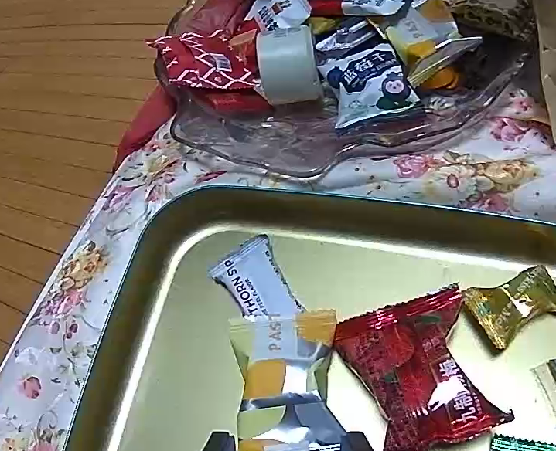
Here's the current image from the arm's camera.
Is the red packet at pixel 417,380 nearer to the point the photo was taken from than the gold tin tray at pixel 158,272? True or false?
true

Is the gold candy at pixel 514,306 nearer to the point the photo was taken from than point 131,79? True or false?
true

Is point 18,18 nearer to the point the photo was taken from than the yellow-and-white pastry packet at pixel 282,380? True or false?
false

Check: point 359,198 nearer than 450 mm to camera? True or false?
true

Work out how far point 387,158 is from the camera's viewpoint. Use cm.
roughly 29.6 cm

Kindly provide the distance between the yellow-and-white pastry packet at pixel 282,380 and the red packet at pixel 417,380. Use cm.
roughly 6.0 cm

